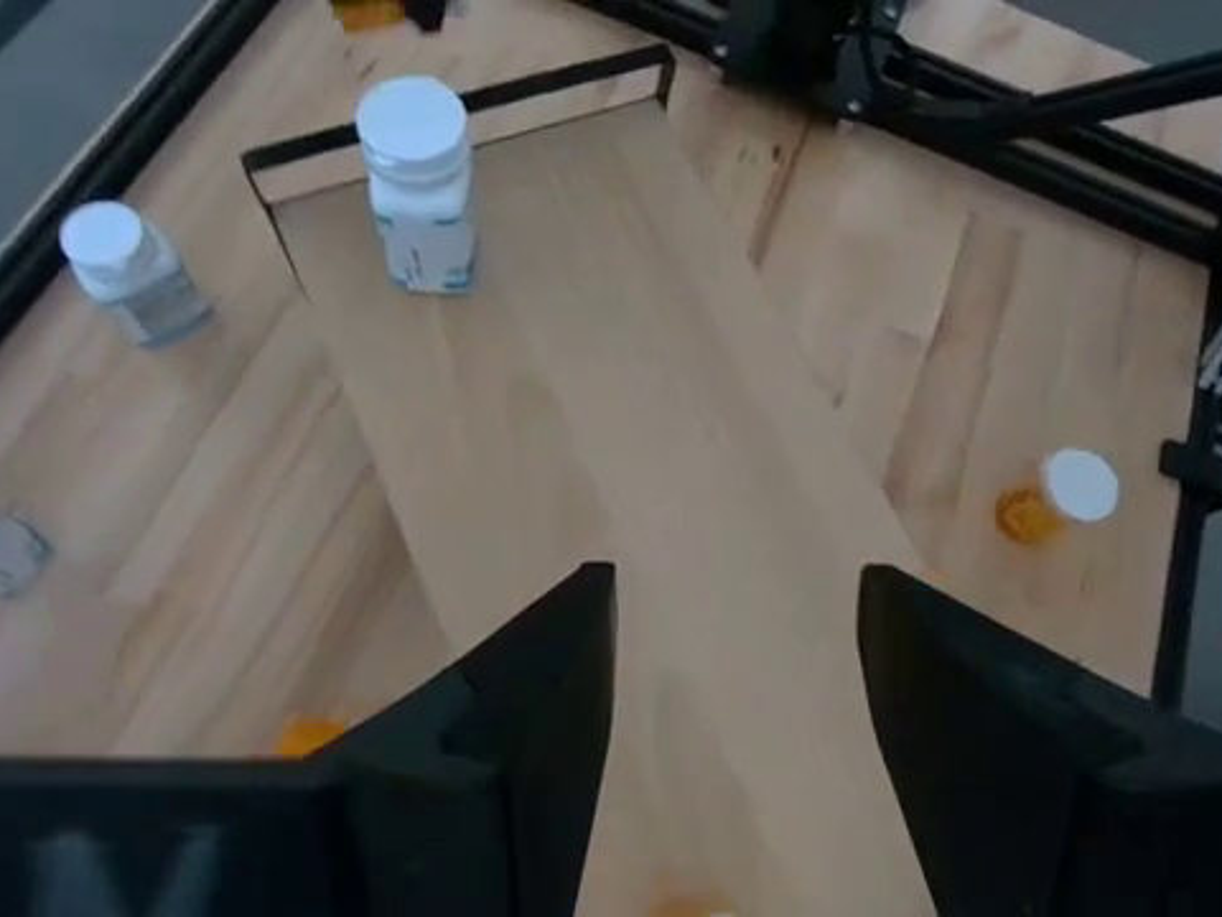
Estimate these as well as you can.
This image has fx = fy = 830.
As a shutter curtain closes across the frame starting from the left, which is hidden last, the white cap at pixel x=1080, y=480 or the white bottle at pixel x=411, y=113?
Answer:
The white cap.
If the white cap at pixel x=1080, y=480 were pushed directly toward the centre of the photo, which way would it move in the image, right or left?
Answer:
Left.
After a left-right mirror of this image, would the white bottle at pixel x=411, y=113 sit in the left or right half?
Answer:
Right.
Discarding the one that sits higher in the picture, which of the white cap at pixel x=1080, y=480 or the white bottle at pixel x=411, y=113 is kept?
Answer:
The white cap.
